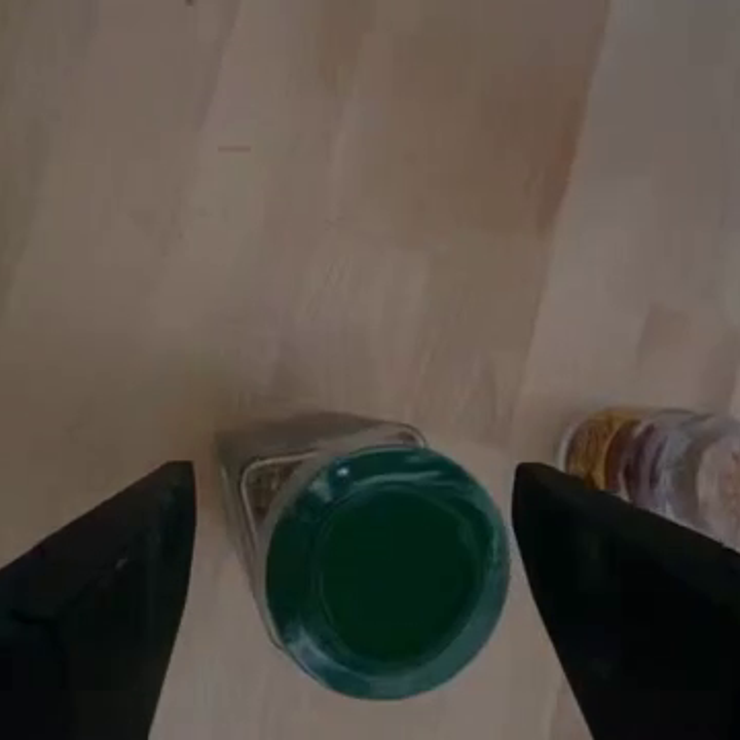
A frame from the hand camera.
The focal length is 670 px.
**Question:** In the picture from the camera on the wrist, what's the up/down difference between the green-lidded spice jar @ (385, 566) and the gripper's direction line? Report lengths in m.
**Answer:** down by 0.010

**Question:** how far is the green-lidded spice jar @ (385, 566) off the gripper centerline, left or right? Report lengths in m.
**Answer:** right by 0.004

